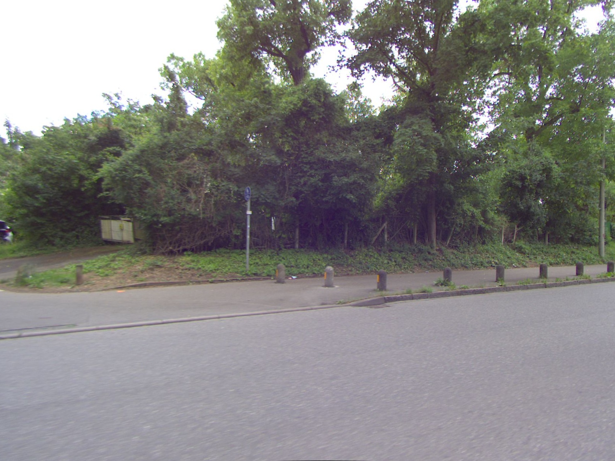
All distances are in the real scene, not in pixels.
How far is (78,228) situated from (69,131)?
13.1 ft

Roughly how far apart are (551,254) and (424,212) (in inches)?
319

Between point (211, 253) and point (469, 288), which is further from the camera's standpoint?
point (211, 253)

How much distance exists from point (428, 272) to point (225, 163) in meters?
8.13

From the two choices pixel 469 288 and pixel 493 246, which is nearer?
pixel 469 288

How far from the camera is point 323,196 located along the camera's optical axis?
1328 cm

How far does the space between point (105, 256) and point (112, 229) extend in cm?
449

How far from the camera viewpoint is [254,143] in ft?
47.6

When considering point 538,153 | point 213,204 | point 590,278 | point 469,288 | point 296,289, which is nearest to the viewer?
point 296,289

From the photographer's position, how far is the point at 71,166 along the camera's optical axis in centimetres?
1588

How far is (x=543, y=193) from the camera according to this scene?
2178cm

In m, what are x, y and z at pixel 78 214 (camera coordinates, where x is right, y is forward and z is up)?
(-10.05, 17.20, 0.69)

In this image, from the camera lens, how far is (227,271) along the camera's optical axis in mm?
11684

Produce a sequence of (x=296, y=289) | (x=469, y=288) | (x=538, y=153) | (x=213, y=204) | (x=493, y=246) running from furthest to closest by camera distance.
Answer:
(x=538, y=153) > (x=493, y=246) > (x=213, y=204) > (x=469, y=288) > (x=296, y=289)

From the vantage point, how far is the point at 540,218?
21.8m

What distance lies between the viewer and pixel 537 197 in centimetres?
2149

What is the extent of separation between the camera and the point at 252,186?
12.9 meters

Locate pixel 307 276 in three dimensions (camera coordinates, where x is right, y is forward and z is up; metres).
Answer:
(0.02, 11.98, -1.40)

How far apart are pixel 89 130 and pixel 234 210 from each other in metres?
7.47

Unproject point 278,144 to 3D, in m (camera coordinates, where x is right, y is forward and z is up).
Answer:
(-1.02, 13.75, 2.98)

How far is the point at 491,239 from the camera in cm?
1986

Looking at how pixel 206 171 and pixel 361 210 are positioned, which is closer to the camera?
pixel 206 171

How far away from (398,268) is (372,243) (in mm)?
2091
